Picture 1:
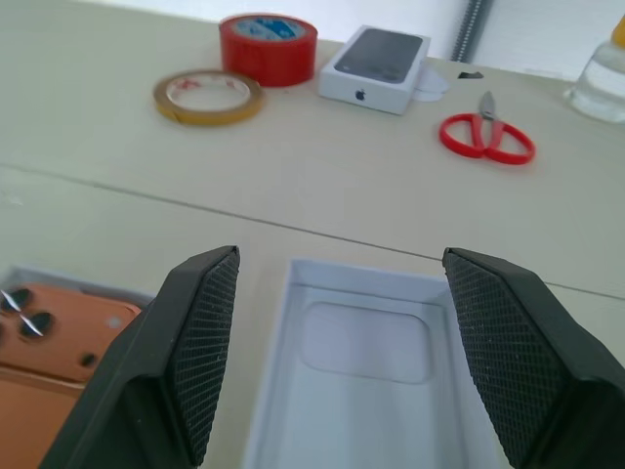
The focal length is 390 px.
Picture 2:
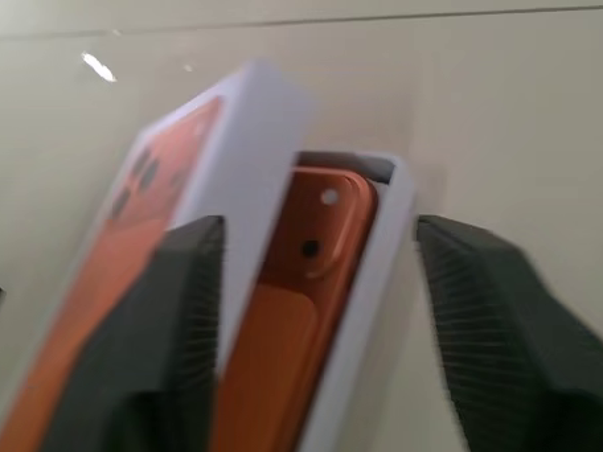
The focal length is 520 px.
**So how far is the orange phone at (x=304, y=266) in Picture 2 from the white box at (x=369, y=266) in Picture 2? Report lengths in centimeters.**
Close to 2.1 cm.

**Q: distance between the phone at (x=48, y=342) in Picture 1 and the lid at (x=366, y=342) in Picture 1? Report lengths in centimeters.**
That's roughly 15.2 cm.

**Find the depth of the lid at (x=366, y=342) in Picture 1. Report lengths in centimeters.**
Roughly 20.7 cm.

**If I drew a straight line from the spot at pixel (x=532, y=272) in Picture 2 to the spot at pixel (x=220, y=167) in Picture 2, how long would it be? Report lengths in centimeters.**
Roughly 10.3 cm in a straight line.

